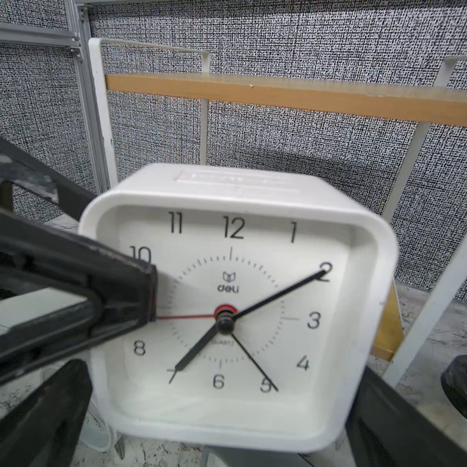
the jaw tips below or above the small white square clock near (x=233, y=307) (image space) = Below
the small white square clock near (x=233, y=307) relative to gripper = Right by 1 centimeter, then up by 3 centimeters, then forward by 0 centimeters
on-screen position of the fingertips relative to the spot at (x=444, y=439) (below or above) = Above
